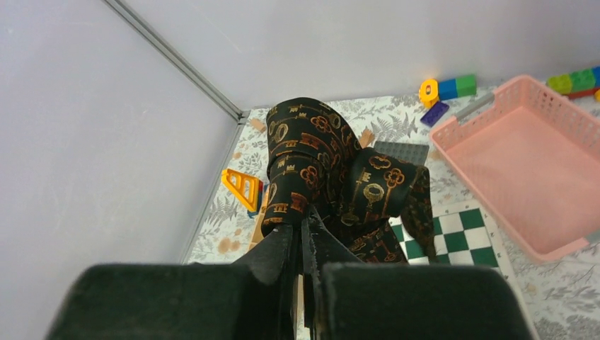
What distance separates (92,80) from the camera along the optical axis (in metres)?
0.747

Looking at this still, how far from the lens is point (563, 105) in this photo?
51.8cm

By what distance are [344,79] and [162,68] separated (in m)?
0.537

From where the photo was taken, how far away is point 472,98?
690 mm

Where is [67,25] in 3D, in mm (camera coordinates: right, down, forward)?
(-544, -341, 700)

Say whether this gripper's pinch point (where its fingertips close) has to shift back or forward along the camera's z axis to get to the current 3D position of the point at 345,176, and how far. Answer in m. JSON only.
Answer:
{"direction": "forward", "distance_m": 0.018}

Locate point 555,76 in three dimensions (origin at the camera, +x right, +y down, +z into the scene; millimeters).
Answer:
(479, -183, 573)

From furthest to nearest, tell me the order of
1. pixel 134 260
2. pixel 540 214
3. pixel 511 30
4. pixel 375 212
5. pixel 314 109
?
pixel 134 260, pixel 511 30, pixel 540 214, pixel 375 212, pixel 314 109

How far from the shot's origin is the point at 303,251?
93 mm

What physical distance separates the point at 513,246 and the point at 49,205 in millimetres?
958

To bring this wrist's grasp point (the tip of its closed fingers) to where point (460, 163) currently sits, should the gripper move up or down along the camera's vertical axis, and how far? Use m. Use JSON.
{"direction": "up", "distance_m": 0.040}

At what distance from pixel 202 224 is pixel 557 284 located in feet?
2.785

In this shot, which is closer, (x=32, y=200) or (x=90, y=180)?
(x=32, y=200)

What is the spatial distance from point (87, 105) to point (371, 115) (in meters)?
0.713

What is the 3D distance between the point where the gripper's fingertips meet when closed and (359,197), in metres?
0.038

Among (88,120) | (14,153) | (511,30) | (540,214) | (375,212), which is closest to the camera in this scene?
(375,212)

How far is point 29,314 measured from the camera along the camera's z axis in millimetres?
673

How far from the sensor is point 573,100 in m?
0.584

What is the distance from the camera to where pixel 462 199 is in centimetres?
60.1

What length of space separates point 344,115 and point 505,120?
382 mm

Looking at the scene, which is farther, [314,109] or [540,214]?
[540,214]

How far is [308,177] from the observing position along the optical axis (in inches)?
5.18

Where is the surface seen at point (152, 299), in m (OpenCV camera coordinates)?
(-0.016, 0.013, 0.032)

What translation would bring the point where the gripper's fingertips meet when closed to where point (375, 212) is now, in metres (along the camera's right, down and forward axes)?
(0.042, 0.004, 0.024)

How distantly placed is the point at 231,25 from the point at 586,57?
2.460 feet

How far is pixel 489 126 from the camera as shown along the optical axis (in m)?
0.637
